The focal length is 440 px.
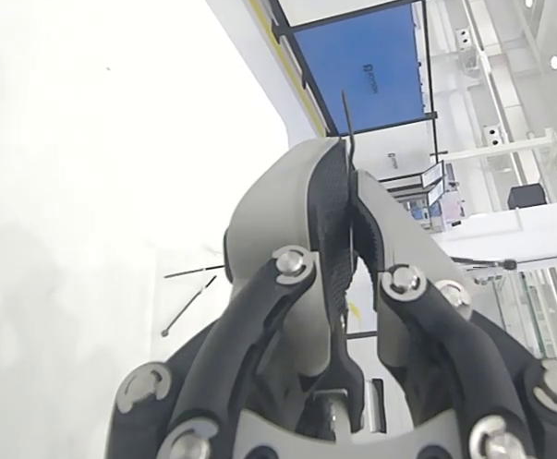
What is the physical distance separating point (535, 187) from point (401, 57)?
8.534ft

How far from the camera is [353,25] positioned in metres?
2.530

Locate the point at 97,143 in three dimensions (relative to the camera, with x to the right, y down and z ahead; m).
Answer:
(-0.134, -0.067, 0.336)

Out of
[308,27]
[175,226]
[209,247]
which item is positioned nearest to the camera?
[175,226]

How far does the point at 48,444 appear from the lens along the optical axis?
0.279 meters

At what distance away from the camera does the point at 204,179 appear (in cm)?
47.9

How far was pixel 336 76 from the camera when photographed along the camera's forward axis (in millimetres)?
2953

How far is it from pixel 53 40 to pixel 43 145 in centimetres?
7.9

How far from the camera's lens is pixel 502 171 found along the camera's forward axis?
588.7 centimetres

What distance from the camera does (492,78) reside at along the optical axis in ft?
20.074

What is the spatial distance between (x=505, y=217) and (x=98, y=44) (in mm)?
4344

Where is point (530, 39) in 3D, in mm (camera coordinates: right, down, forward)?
(4203, -3168, 5984)

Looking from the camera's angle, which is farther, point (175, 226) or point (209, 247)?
point (209, 247)

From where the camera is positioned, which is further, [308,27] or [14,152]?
[308,27]

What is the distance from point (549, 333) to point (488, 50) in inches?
182.10

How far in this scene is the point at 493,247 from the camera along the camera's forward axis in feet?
12.793

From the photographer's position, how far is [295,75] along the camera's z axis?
2981 mm

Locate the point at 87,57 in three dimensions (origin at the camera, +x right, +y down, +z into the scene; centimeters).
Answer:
(-14.5, -13.3, 33.2)

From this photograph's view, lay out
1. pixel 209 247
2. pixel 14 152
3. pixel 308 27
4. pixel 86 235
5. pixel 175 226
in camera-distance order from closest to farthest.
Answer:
pixel 14 152, pixel 86 235, pixel 175 226, pixel 209 247, pixel 308 27

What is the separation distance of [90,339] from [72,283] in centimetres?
3.9

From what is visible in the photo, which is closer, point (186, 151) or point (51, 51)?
point (51, 51)

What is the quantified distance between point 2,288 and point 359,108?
3.224 metres

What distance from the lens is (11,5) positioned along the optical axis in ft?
0.908
